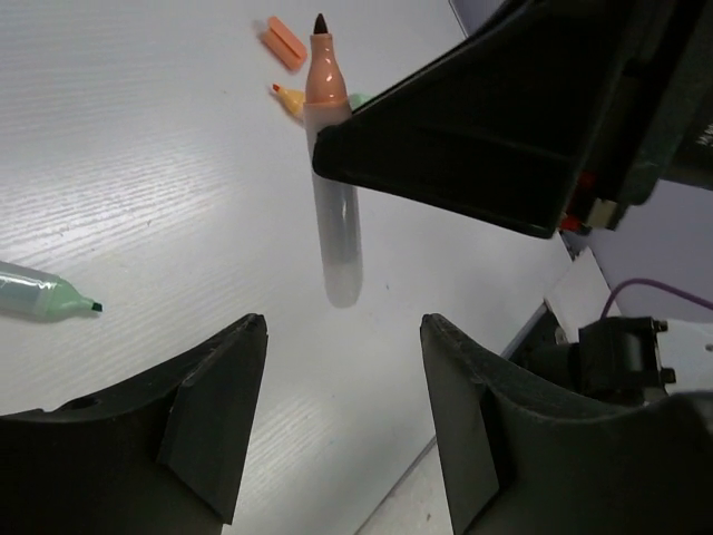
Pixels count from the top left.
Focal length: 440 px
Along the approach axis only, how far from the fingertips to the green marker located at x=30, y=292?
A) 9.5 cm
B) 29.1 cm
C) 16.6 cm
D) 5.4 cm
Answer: D
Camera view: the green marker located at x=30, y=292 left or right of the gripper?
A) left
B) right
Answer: A
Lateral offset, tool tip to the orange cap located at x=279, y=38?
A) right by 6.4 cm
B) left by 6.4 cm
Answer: B
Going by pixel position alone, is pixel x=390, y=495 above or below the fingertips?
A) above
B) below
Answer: B
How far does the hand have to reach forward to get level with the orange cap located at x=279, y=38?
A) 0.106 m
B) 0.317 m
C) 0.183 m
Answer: B
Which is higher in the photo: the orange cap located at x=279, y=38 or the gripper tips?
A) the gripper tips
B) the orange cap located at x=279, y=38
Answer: B
